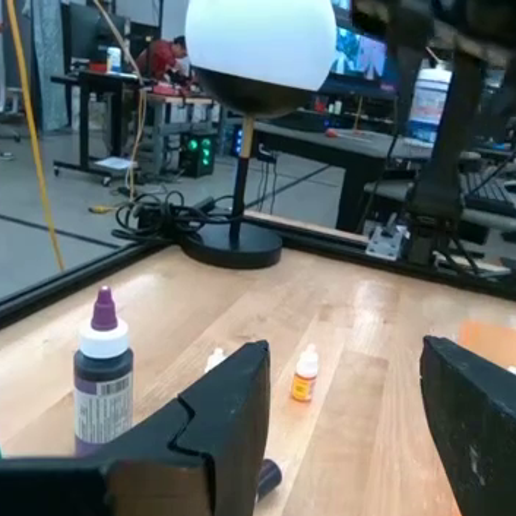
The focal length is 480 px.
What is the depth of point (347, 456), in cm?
34.7
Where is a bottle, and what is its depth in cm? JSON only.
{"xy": [104, 360], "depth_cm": 27.6}
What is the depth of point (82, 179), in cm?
460.3
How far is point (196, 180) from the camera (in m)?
4.82
